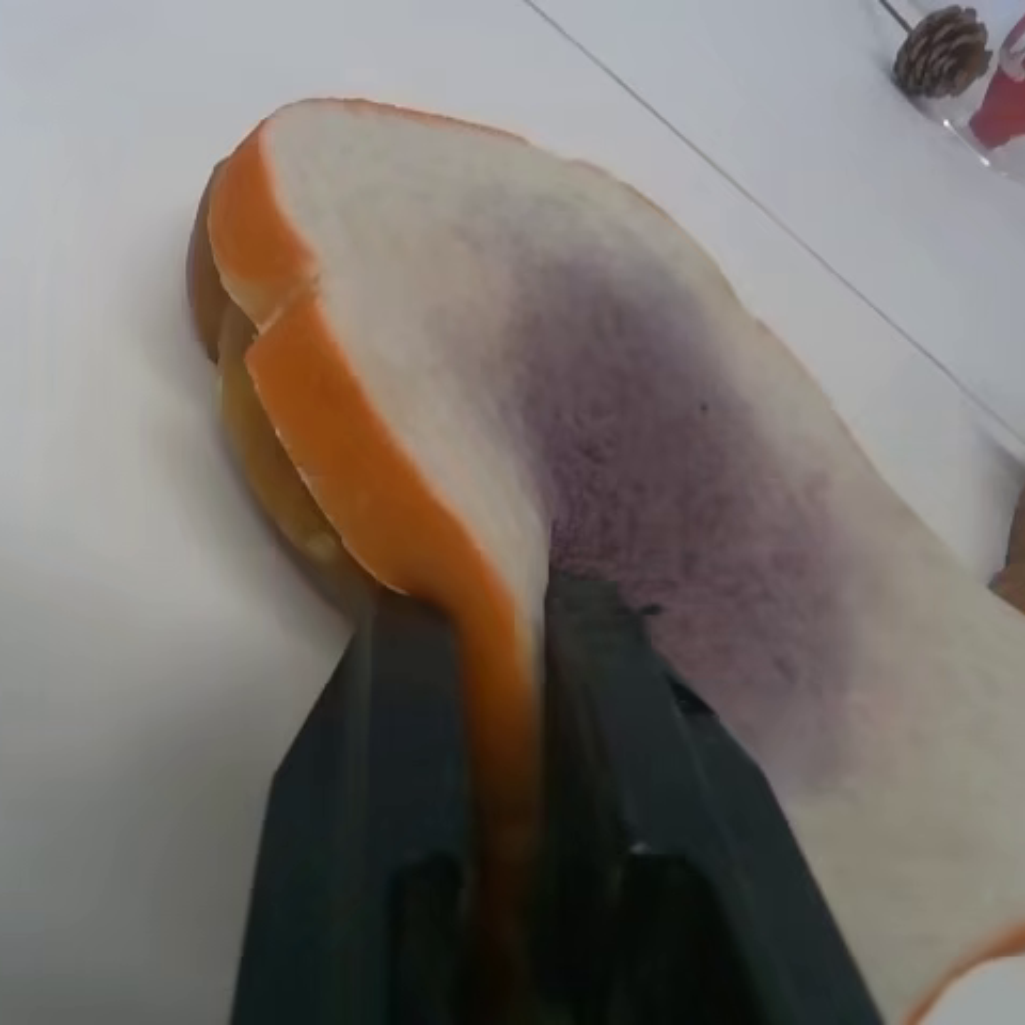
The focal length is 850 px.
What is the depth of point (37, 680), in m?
0.096
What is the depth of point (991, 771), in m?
0.111
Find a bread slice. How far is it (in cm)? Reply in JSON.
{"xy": [513, 383], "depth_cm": 10.4}
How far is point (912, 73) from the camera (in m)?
0.410
